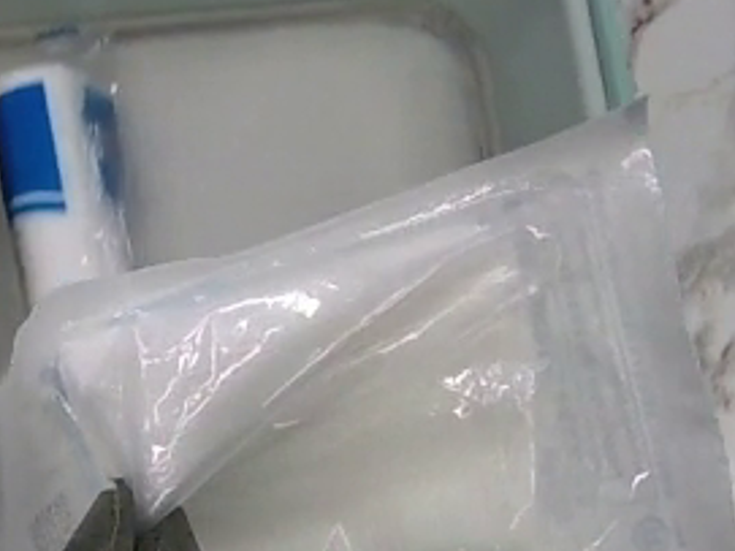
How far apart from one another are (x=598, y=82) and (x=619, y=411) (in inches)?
4.62

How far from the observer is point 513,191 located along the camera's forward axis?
0.478ft

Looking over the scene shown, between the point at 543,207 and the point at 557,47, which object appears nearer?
the point at 543,207

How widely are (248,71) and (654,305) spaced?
201mm

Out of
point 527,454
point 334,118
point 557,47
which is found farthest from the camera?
point 334,118

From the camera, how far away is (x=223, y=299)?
0.135m

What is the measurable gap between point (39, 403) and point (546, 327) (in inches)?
2.62

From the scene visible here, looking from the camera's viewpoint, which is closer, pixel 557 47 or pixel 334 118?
pixel 557 47

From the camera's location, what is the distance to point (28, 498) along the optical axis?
0.127 metres

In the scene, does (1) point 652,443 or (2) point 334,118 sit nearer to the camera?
(1) point 652,443

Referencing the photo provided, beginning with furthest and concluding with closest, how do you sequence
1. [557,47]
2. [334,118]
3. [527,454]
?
[334,118] > [557,47] > [527,454]

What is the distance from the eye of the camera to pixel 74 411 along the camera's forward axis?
12.9 centimetres

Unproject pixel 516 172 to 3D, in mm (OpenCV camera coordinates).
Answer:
(19, -13, 147)

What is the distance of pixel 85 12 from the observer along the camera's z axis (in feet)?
1.026

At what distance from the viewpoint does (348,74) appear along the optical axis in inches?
12.83

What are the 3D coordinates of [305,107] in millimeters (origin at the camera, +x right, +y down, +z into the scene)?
(-19, -49, 321)

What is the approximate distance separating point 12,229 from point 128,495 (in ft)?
0.544

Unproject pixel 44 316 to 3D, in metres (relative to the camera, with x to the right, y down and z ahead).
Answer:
(-0.042, 0.005, 0.134)

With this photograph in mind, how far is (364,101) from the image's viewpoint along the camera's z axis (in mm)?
323

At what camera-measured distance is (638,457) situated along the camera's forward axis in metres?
0.145

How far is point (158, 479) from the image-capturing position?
129mm

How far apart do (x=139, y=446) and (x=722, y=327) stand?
22.4 cm
